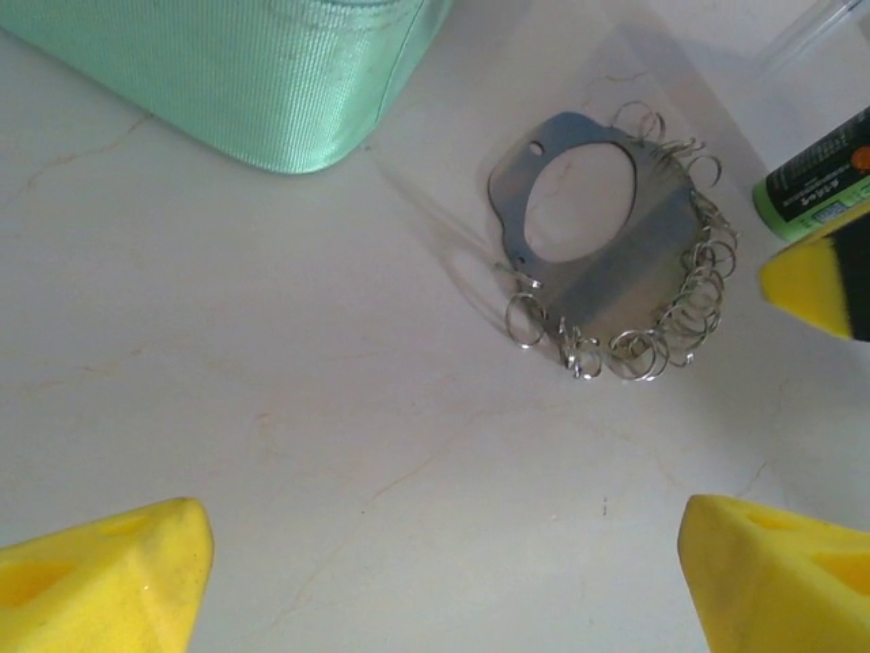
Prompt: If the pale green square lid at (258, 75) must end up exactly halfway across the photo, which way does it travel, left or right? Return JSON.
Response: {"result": "right"}

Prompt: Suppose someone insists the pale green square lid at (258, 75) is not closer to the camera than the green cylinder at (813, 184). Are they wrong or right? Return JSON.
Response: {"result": "wrong"}

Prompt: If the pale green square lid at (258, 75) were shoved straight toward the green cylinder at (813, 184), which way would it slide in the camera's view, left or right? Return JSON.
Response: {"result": "right"}

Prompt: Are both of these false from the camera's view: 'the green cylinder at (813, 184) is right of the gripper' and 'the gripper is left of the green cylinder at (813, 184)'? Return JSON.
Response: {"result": "no"}

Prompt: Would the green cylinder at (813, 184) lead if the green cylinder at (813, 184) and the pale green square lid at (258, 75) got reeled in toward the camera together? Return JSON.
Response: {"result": "no"}

